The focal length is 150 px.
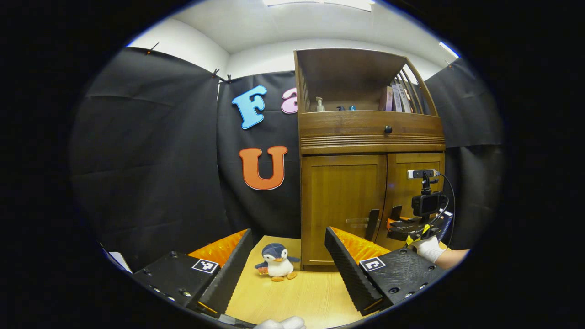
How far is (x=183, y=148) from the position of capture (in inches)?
22.96

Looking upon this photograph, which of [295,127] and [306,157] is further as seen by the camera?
[295,127]

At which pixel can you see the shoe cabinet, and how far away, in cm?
(370, 136), 37.7 cm

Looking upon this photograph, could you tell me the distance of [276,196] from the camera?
854 mm

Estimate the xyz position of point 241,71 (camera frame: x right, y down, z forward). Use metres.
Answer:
(-0.405, -0.889, 0.911)

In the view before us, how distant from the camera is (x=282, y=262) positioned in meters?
0.44

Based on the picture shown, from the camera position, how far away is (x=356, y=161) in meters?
0.39

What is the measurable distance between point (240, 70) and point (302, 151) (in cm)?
109.0

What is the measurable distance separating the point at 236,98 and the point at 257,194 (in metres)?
0.74

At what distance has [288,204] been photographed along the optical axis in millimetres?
845

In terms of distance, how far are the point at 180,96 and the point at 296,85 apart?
0.63 meters

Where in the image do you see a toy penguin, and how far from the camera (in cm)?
(277,267), 43.2 cm

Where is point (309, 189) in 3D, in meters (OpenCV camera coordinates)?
(0.055, 0.079, 0.433)

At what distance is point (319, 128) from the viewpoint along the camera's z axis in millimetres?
413

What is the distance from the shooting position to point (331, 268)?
47.6 centimetres

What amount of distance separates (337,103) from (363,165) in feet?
1.72

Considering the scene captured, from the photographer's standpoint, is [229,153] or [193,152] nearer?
[193,152]

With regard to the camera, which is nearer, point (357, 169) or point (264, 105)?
point (357, 169)

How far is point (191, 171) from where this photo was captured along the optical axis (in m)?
0.63
